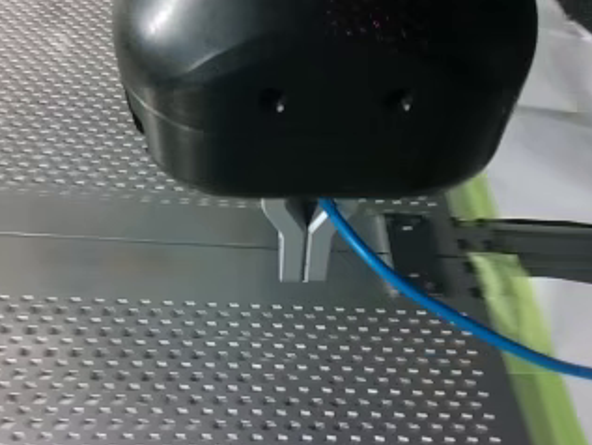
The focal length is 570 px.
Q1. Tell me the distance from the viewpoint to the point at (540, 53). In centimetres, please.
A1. approx. 91.6 centimeters

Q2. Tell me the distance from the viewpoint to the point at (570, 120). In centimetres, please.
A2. approx. 79.6 centimeters

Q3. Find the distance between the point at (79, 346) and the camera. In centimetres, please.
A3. approx. 46.2 centimeters

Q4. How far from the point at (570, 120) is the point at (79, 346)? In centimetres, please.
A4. approx. 68.7 centimeters

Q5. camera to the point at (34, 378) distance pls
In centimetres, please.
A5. approx. 43.8 centimeters

